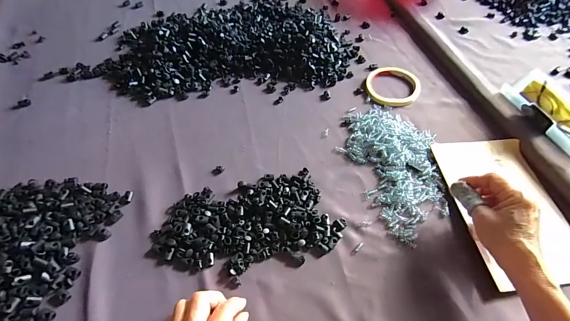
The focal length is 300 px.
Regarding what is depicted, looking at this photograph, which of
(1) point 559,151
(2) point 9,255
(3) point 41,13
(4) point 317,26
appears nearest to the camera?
(2) point 9,255

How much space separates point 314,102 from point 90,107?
368 millimetres

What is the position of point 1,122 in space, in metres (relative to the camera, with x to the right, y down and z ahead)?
(-0.440, -0.059, 0.463)

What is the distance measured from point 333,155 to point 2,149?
0.485 meters

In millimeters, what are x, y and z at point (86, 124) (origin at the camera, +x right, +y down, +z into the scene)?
(-310, -56, 464)

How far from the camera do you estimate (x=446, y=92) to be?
0.539m

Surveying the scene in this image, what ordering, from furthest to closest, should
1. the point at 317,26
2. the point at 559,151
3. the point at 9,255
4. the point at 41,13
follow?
the point at 41,13
the point at 317,26
the point at 559,151
the point at 9,255

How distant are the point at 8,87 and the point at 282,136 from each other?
471 millimetres

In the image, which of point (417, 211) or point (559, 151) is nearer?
point (417, 211)

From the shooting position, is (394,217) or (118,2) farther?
(118,2)

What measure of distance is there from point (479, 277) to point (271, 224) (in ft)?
0.853

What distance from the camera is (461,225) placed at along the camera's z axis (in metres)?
0.392

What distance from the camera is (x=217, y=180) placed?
0.417m

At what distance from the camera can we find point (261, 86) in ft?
1.709

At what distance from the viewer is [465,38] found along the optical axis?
1.984 ft

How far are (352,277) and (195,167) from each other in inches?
10.03

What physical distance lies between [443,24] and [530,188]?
0.377 metres

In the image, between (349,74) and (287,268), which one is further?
(349,74)

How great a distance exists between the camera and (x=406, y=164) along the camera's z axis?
17.08 inches

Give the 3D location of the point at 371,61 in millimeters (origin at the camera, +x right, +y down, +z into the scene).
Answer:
(167, -191, 575)

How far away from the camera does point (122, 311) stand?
0.322 m

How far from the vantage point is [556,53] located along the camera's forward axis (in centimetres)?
59.4

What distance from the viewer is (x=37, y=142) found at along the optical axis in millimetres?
445
